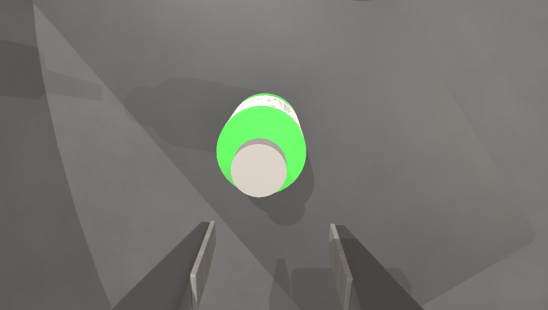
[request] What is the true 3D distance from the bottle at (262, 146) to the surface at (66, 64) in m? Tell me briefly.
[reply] Looks like 0.203 m.
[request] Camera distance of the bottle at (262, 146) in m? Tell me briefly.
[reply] The depth is 0.186 m.
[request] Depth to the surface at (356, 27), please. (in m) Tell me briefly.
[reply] 0.278 m.
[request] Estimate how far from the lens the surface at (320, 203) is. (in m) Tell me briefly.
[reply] It's roughly 0.320 m from the lens.
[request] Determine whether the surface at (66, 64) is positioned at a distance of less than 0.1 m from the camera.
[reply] No
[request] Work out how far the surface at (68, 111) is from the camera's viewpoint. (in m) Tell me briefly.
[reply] 0.300 m from the camera.
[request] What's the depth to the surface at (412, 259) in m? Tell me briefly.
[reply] About 0.335 m from the camera.
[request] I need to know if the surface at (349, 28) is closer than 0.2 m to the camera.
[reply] No
